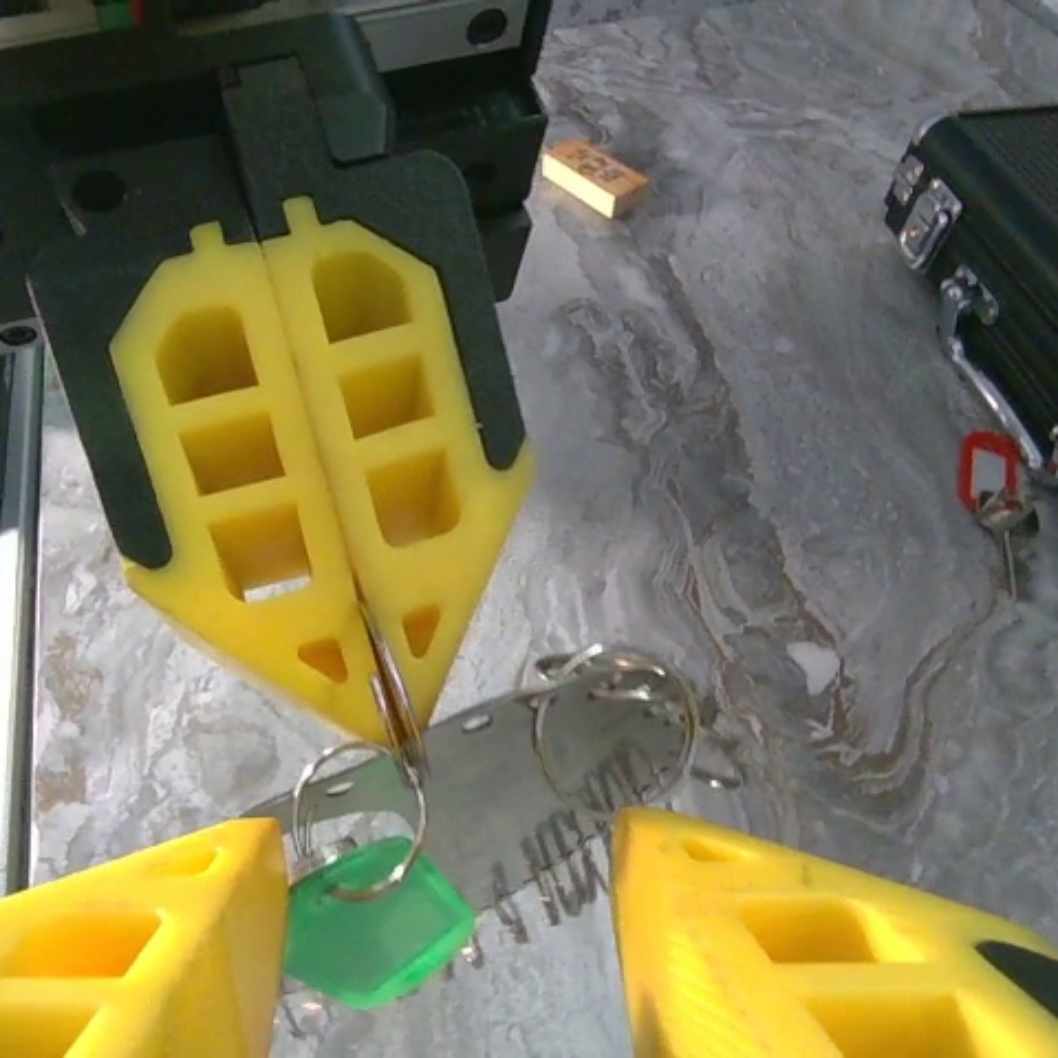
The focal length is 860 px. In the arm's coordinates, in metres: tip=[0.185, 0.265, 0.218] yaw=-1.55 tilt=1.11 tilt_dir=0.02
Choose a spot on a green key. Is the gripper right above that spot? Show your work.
Green key: at (362, 953)
Spot straight below the gripper: (450, 885)
Offset right in the picture ≈ -0.010 m
Offset up in the picture ≈ -0.007 m
Picture right, in the arm's axes = (cos(yaw), sin(yaw)) = (cos(-1.55), sin(-1.55)) = (0.021, -1.000)
Picture up, in the arm's axes = (-sin(yaw), cos(yaw)) = (1.000, 0.021)
Move = offset right * picture right + offset up * picture up = -0.010 * (0.021, -1.000) + (-0.007) * (1.000, 0.021) = (-0.007, 0.010) m
New position = tip + move = (0.185, 0.265) + (-0.007, 0.010) = (0.178, 0.275) m
Distance to move = sqrt((-0.007)^2 + 0.010^2) = 0.012 m
Lined up (within 0.02 m)? 0.012 < 0.02, so yes
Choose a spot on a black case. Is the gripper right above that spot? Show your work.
Black case: at (1015, 208)
Spot straight below the gripper: (450, 885)
Offset right in the picture ≈ 0.260 m
Offset up in the picture ≈ 0.320 m
Picture right, in the arm's axes = (cos(yaw), sin(yaw)) = (cos(-1.55), sin(-1.55)) = (0.021, -1.000)
Picture up, in the arm's axes = (-sin(yaw), cos(yaw)) = (1.000, 0.021)
Move = offset right * picture right + offset up * picture up = 0.260 * (0.021, -1.000) + 0.320 * (1.000, 0.021) = (0.325, -0.253) m
New position = tip + move = (0.185, 0.265) + (0.325, -0.253) = (0.510, 0.012) m
Distance to move = sqrt(0.325^2 + (-0.253)^2) = 0.412 m
Lined up (within 0.02 m)? 0.412 >= 0.02, so no
